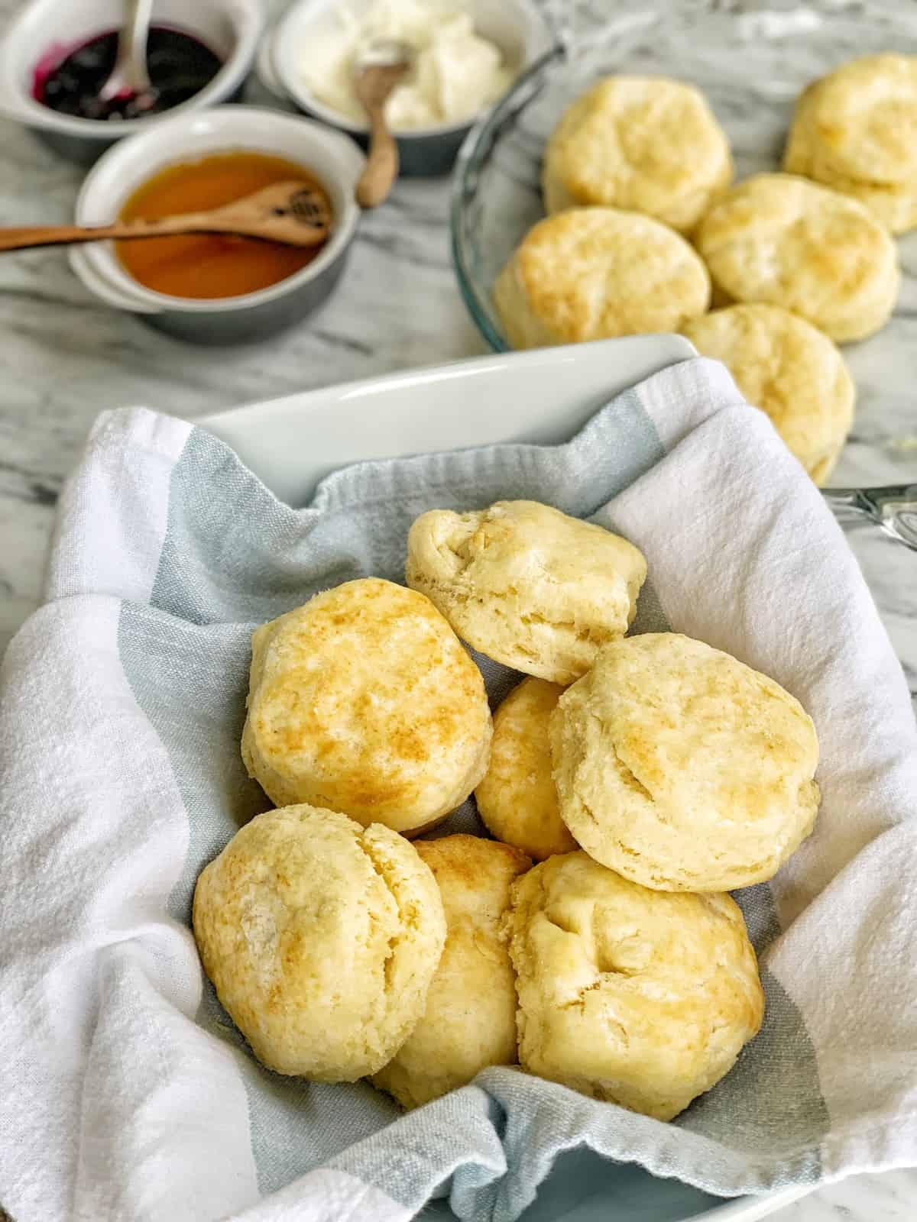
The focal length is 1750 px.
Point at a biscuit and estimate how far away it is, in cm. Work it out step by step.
Pixel: (682, 765)
Edge pixels: (565, 692), (800, 841)
Size in pixels = √((800 - 565)² + (841 - 692)²) = 278 px
Real size ≈ 6.4 cm
Depth = focal length · real size / size in pixels = 1750 · 6.4 / 278 = 40.3 cm
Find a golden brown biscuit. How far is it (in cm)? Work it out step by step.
Pixel: (464, 975)
Edge pixels: (437, 1097), (488, 841)
Size in pixels = √((488 - 437)² + (1097 - 841)²) = 261 px
Real size ≈ 6.1 cm
Depth = focal length · real size / size in pixels = 1750 · 6.1 / 261 = 40.9 cm
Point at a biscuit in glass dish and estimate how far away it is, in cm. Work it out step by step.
Pixel: (599, 279)
Edge pixels: (494, 291), (704, 266)
Size in pixels = √((704 - 494)² + (291 - 266)²) = 211 px
Real size ≈ 6.8 cm
Depth = focal length · real size / size in pixels = 1750 · 6.8 / 211 = 56.4 cm
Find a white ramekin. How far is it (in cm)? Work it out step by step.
Pixel: (195, 146)
Edge pixels: (70, 260), (358, 177)
Size in pixels = √((358 - 70)² + (260 - 177)²) = 300 px
Real size ≈ 10.2 cm
Depth = focal length · real size / size in pixels = 1750 · 10.2 / 300 = 59.5 cm
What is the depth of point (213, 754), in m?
0.43
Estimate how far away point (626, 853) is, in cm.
40.2
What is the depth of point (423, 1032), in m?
0.40
